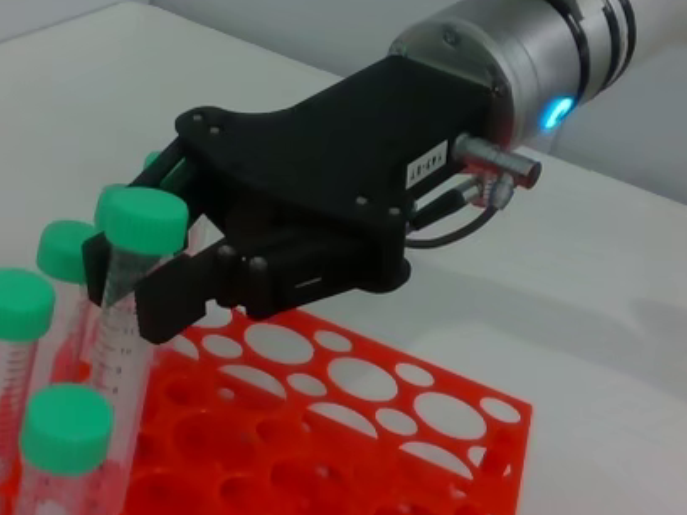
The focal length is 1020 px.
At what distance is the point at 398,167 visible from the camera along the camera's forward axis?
30.7cm

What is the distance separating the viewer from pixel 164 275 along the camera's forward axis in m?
0.268

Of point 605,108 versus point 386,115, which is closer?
point 386,115

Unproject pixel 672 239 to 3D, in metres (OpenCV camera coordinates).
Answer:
(0.246, -0.014, 0.800)

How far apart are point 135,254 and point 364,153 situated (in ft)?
0.252

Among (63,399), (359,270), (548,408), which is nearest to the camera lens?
(63,399)

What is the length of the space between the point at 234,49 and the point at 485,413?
0.538 metres

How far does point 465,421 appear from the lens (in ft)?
1.650

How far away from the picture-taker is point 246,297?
10.99 inches

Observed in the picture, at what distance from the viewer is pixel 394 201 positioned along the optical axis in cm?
29.6

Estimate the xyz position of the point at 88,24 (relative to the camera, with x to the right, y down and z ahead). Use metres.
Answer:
(-0.210, -0.192, 0.827)

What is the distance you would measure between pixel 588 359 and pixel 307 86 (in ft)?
1.219

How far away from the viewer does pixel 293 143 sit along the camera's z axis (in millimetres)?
309

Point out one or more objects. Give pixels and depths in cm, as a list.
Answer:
- rack (335, 487): 35.2 cm
- tube (122, 335): 28.3 cm

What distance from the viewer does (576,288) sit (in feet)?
2.213

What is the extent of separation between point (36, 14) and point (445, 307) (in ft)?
1.273

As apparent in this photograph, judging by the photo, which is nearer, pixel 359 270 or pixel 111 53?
pixel 359 270

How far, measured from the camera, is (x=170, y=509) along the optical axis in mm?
319
